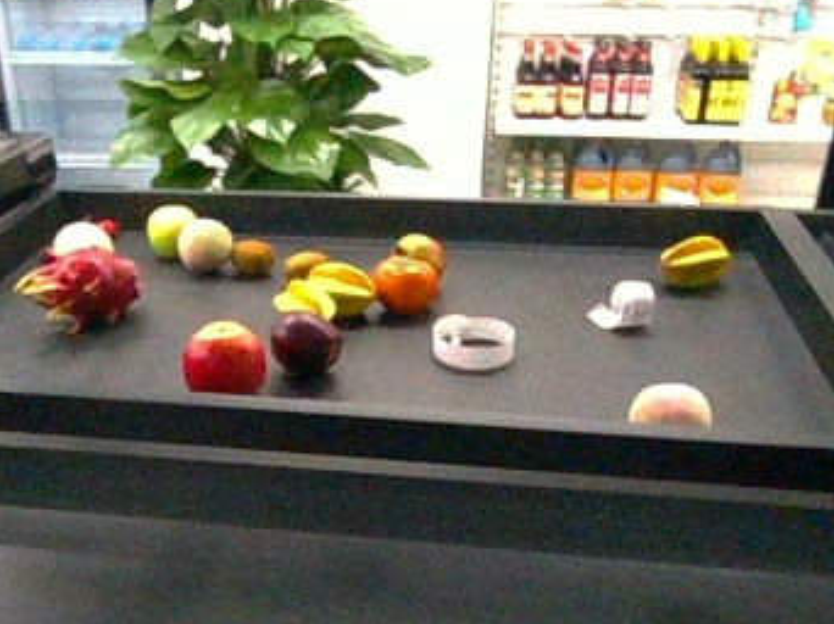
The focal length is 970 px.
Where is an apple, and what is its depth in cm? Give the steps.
Location: (223, 357)
Edge pixels: (184, 357), (264, 357)
Size in pixels = 264 − 184 = 80 px
Physical size ≈ 8.9 cm
Distance = focal length × physical size / size in pixels = 970 × 8.9 / 80 = 107.9 cm
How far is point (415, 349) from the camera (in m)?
1.211
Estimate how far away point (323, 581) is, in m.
0.813
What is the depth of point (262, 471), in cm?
85.8
